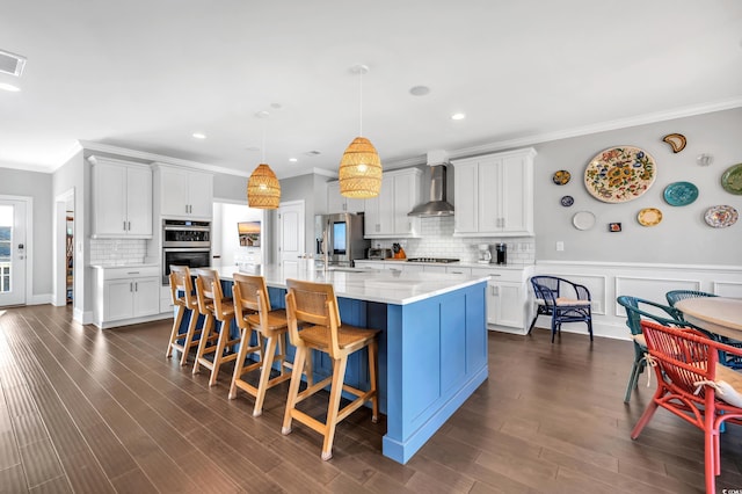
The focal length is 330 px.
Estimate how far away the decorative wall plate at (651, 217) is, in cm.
397.1
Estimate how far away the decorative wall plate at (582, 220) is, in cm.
437.9
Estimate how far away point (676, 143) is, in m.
3.811
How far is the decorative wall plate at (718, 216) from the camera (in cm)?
360.5
